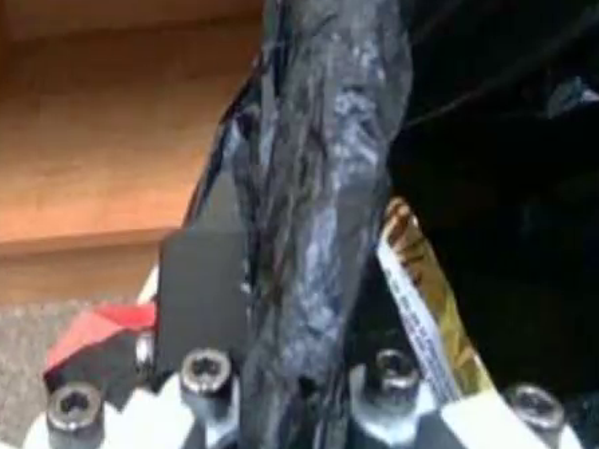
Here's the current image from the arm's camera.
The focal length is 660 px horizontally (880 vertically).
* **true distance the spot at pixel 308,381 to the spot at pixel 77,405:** 3.5 centimetres.
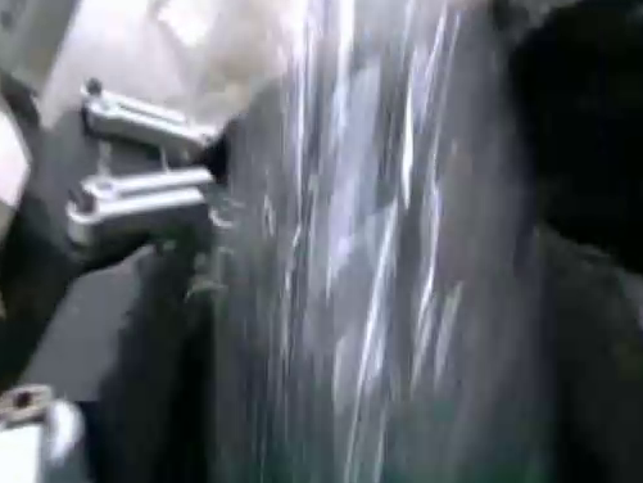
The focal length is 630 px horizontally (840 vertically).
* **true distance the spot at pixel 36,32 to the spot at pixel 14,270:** 5.4 centimetres.
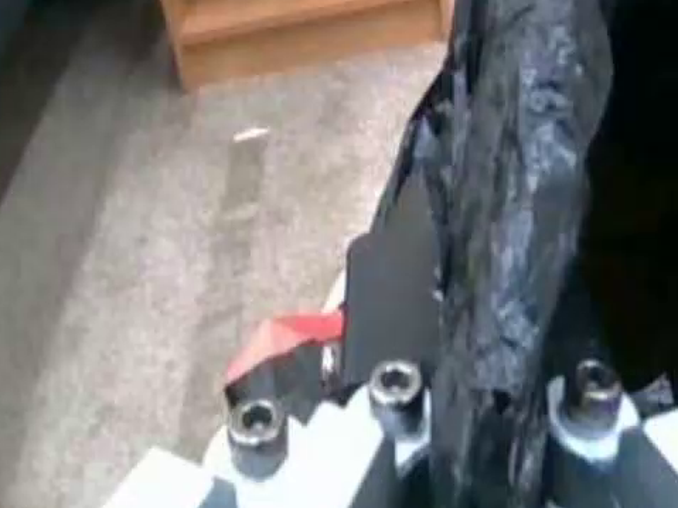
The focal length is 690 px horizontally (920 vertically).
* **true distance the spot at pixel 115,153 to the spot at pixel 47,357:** 29.2 centimetres.
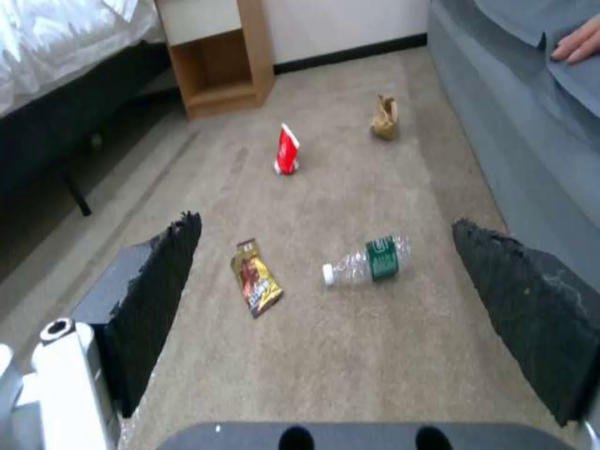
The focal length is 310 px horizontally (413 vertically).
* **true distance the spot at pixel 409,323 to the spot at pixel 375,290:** 8.5 centimetres.
